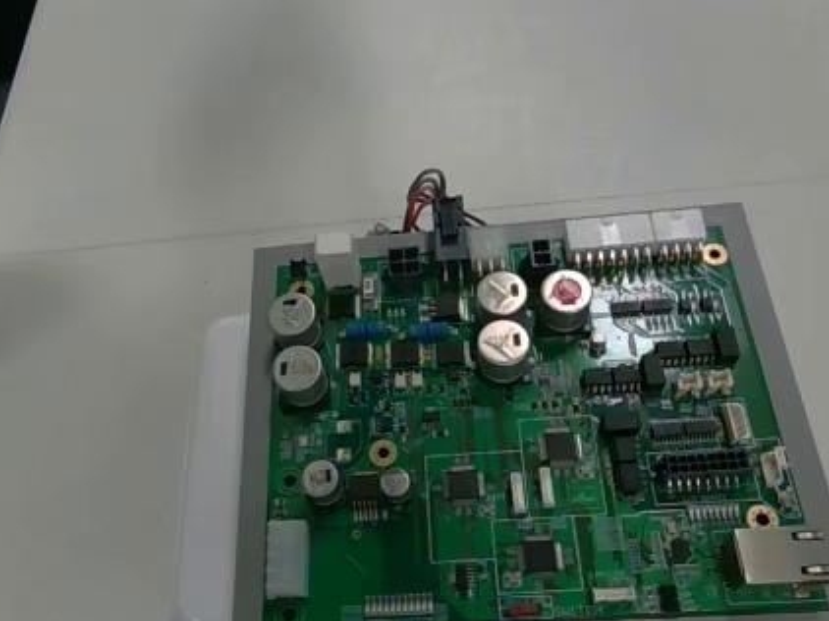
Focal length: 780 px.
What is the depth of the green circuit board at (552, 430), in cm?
26.3
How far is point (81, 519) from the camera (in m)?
0.42
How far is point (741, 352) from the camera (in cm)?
26.6
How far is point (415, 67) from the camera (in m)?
0.56
